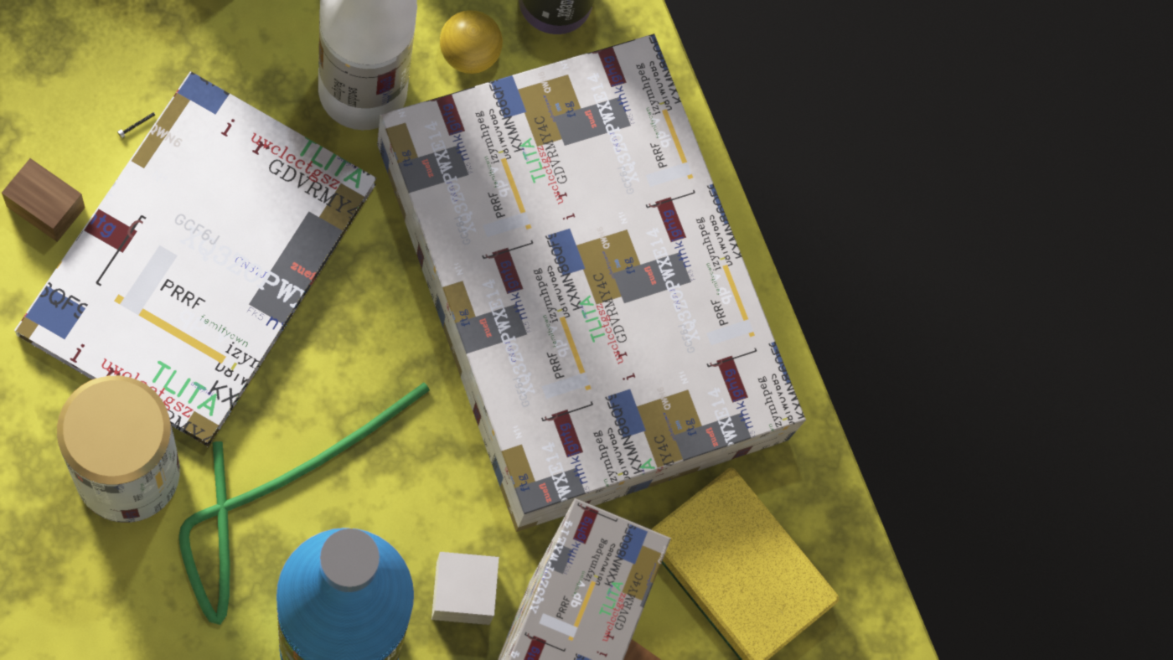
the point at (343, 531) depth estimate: 120 centimeters
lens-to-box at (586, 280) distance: 151 centimeters
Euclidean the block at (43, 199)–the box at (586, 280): 35 centimeters
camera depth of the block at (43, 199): 152 centimeters
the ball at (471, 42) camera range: 157 centimeters
